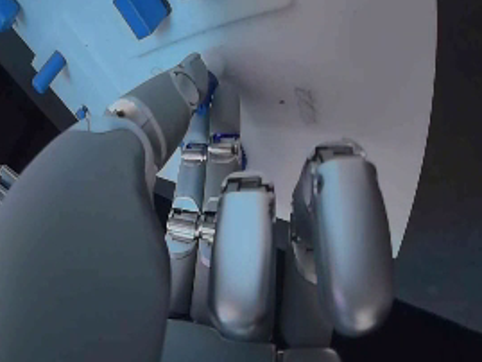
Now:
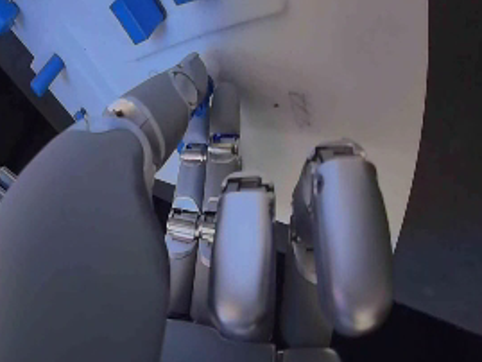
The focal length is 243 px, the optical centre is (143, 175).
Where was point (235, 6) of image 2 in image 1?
[241, 0]
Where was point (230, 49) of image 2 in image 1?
[235, 44]
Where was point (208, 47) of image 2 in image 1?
[213, 43]
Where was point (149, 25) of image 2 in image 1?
[153, 20]
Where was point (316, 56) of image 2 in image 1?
[323, 52]
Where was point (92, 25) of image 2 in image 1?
[94, 21]
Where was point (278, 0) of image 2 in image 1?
out of view
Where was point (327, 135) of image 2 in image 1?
[328, 134]
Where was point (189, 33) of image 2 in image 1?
[193, 28]
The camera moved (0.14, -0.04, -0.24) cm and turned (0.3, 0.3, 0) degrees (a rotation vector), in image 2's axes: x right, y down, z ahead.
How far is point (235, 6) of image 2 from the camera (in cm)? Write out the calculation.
Match in image 1: (241, 0)
Lens distortion: too large to triangulate
Depth ≈ 8.7 cm
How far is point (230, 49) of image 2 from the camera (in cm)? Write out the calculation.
Match in image 1: (235, 44)
Lens distortion: too large to triangulate
Depth ≈ 11.3 cm
